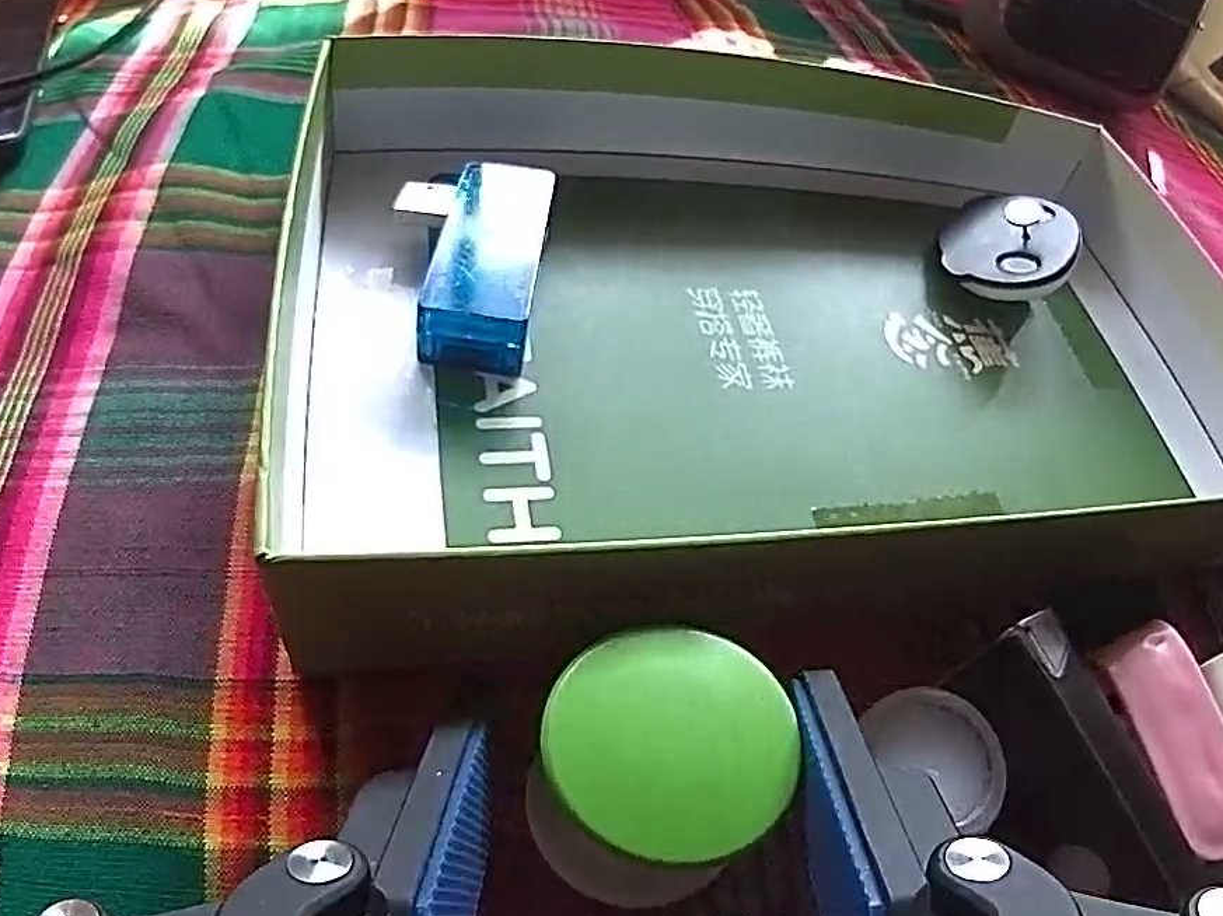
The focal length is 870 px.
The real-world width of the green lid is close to 3 cm.
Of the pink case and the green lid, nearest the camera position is the green lid.
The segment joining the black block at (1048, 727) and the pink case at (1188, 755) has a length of 3 cm.
